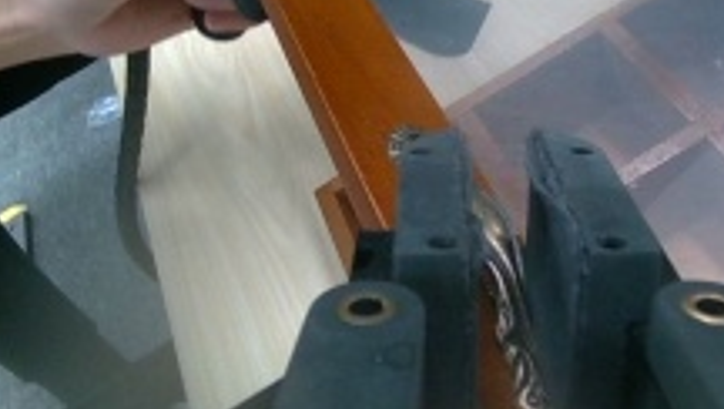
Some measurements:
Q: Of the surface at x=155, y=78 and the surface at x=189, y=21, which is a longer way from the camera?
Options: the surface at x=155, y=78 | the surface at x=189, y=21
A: the surface at x=155, y=78
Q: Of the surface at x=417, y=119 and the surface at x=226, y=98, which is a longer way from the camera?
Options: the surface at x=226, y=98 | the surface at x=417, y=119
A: the surface at x=226, y=98
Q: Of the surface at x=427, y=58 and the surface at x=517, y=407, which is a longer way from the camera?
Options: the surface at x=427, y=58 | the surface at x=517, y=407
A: the surface at x=427, y=58
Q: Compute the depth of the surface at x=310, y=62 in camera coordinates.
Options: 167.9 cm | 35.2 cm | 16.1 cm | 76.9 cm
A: 16.1 cm
